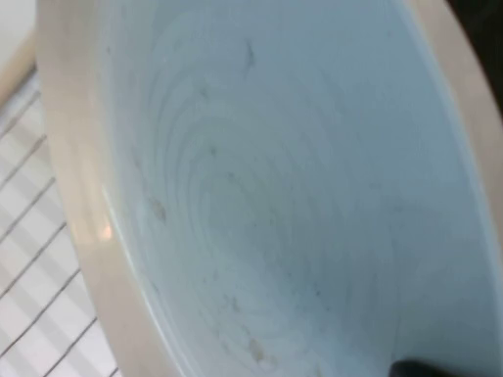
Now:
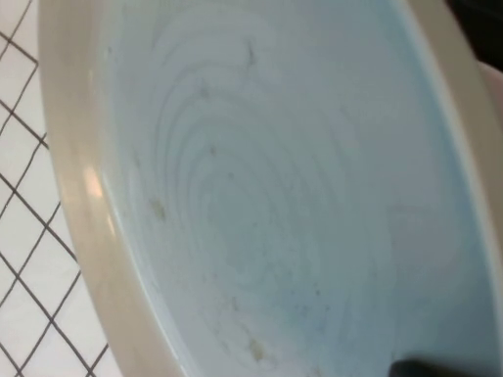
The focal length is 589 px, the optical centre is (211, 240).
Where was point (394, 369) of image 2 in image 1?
on the gripper
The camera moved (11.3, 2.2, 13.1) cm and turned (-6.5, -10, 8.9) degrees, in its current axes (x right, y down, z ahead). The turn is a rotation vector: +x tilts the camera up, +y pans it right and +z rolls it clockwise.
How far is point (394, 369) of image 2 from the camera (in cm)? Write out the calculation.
Same point in image 1: it moves with the camera, so can't triangulate
Estimated depth ≈ 11.1 cm
